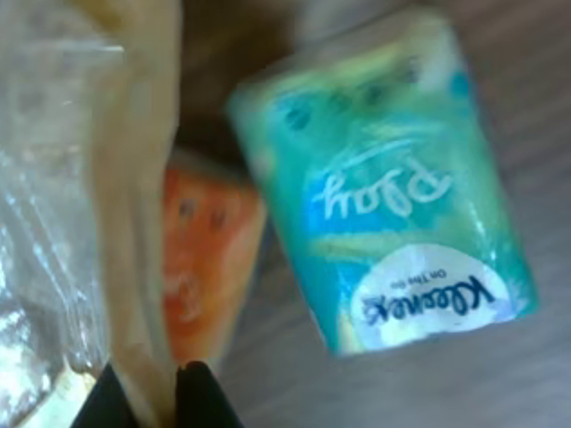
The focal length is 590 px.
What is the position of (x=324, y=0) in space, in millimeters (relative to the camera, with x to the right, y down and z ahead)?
(9, -54, 149)

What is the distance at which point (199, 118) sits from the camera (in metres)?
0.163

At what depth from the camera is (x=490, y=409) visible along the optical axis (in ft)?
0.621

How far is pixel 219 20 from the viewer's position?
0.500 feet

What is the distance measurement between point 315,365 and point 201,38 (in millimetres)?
105

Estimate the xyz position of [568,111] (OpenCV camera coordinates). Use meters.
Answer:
(0.067, -0.025, 0.156)

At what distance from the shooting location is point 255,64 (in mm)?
156

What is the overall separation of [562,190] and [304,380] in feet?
0.299

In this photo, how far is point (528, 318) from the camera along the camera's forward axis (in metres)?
0.178

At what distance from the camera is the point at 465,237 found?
0.402 feet

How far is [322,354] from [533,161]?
81 millimetres

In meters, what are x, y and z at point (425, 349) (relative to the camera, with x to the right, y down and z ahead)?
(0.039, 0.039, 0.184)

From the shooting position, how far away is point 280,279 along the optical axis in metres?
0.180

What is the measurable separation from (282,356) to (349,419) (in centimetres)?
2.9

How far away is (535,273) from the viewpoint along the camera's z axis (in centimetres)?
17.3

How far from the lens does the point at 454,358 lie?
0.604ft

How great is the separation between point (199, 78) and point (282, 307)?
74mm
